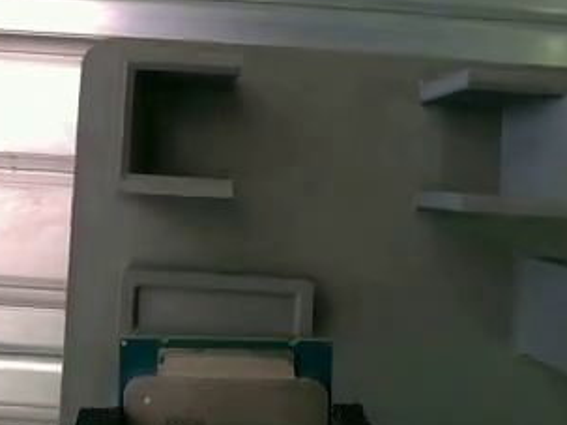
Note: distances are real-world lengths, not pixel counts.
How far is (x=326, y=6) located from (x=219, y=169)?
0.213 ft

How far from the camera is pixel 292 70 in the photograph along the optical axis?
9.34 inches

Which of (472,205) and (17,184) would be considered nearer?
(472,205)

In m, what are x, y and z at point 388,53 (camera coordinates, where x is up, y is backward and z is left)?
(0.052, -0.243, -0.033)

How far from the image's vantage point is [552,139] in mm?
217

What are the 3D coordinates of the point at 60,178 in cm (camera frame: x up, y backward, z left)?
(1.1, -23.5, 7.2)

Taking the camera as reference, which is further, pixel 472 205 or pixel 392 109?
pixel 392 109

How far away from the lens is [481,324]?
25.0cm

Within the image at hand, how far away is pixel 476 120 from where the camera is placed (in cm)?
24.6

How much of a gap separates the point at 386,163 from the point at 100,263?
96 millimetres

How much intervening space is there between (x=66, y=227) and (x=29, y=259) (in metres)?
0.016

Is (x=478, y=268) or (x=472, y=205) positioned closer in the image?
(x=472, y=205)

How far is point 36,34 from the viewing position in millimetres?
230

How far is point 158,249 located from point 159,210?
0.041ft

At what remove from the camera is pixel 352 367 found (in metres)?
0.244

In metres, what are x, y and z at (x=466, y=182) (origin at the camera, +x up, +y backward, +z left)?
(0.010, -0.247, -0.058)

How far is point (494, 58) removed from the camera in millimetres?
253

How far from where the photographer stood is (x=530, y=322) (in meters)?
0.245

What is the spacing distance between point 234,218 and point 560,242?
0.343 ft

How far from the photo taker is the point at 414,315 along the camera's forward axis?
0.246 meters

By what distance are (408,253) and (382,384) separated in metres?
0.042
